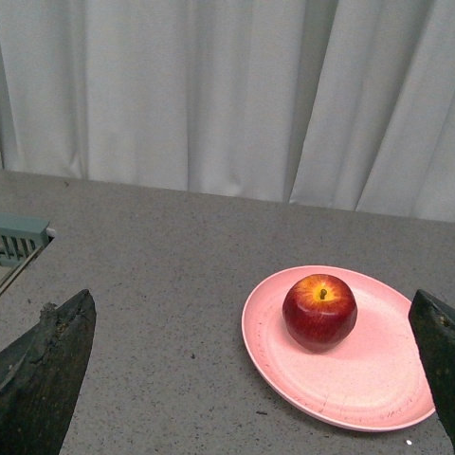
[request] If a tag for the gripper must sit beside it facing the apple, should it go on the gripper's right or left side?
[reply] right
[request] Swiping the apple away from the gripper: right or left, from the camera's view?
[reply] right
